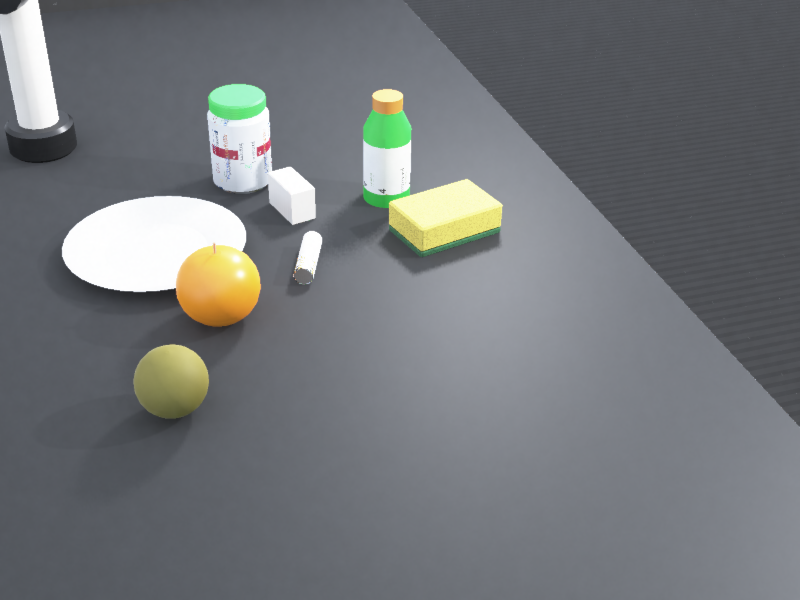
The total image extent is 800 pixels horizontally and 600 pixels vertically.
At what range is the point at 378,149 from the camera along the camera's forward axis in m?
1.07

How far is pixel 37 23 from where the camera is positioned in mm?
1116

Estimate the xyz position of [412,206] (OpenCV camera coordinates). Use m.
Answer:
(0.012, -0.091, 1.050)

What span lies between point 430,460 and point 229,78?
73.7 cm

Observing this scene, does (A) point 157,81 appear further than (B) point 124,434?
Yes

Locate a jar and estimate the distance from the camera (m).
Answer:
(239,138), 1.087 m

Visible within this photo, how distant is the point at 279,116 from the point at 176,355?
21.25 inches

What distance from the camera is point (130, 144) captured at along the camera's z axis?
3.999 feet

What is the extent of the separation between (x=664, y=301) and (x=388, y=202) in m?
0.30

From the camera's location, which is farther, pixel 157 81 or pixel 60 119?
pixel 157 81

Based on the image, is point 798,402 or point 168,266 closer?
point 168,266

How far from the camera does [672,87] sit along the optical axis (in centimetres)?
345.7

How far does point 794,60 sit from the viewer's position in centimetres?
366.0

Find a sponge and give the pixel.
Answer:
(444, 217)

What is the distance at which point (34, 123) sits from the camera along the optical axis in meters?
1.16

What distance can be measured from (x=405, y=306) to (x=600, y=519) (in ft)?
0.95

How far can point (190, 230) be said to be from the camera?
1.06m

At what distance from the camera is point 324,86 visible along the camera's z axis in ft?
4.46

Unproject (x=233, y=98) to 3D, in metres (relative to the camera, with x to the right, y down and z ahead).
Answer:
(-0.168, -0.203, 1.087)
